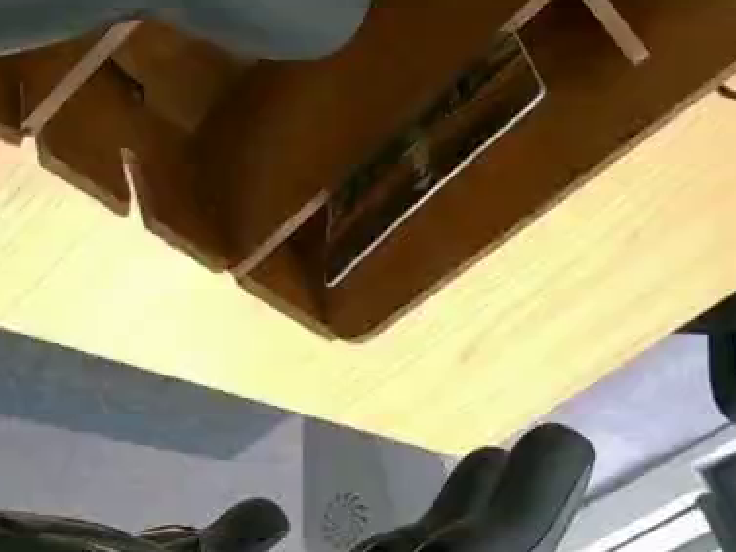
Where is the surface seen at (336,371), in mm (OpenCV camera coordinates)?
(-18, 56, 485)

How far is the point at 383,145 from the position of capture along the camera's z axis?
187 mm

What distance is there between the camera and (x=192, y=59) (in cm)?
23.3

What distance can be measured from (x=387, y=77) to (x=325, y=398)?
13.15 inches

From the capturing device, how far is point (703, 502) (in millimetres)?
2980

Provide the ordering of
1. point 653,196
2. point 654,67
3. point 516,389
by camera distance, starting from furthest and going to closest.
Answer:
point 516,389 → point 653,196 → point 654,67

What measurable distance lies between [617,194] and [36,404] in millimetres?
1725

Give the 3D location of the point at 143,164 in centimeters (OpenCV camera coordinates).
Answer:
(-5.5, -2.7, 21.1)

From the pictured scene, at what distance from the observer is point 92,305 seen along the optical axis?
38.4 cm

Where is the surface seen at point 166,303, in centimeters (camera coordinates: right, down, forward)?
(-9.3, 1.3, 39.5)

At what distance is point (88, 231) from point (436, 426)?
1.041ft

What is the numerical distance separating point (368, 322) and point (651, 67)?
3.40 inches

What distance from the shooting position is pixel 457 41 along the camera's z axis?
7.26 inches

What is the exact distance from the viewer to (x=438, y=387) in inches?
21.34

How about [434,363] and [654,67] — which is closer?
[654,67]

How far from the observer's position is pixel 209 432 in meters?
2.204

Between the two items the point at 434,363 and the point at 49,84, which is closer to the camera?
the point at 49,84

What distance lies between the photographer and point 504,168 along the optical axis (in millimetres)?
198

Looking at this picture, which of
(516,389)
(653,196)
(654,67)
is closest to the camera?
(654,67)

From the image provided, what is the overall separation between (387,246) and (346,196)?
28 millimetres

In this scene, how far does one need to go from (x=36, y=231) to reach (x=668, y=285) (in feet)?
1.219

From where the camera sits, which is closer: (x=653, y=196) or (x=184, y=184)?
(x=184, y=184)

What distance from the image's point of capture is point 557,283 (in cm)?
48.3
